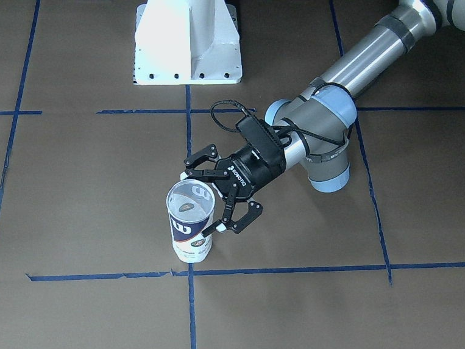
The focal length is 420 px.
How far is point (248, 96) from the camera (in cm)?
102.2
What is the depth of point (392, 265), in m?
0.864
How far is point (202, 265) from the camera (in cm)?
84.0
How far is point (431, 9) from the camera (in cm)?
76.1
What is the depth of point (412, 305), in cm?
83.1
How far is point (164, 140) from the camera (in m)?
0.961
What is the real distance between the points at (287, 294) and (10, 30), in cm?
95.2
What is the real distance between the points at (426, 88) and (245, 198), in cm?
68.5
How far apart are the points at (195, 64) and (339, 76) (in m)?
0.376
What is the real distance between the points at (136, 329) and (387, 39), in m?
0.716
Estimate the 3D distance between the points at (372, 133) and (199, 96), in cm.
42.2
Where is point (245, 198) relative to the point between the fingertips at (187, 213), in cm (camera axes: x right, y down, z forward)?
9.5, -2.3, -1.1
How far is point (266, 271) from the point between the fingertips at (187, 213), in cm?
24.1
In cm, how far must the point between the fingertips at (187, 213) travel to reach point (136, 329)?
25.8
